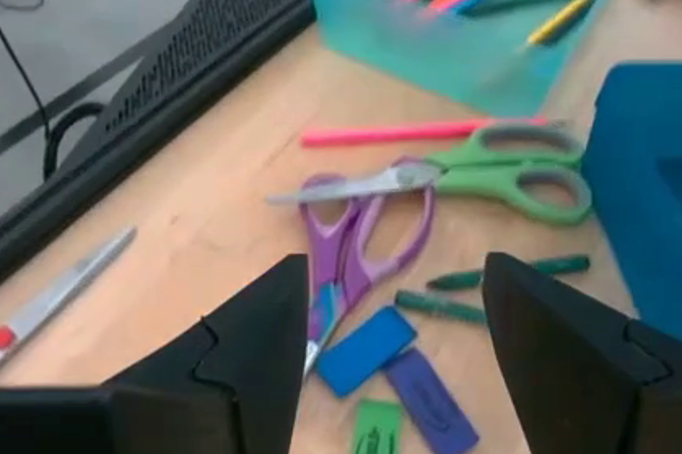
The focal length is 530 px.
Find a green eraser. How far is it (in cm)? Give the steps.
Location: (373, 436)
Edge pixels: (354, 436), (399, 441)
Size in pixels = √((399 - 354)² + (441 - 436)²) = 45 px
Physical size ≈ 1.9 cm
Depth = focal length · physical size / size in pixels = 530 · 1.9 / 45 = 22.4 cm
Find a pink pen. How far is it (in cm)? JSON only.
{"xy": [420, 135], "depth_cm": 33.7}
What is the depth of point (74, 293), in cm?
26.7
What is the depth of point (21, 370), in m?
0.243
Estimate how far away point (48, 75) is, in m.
1.667
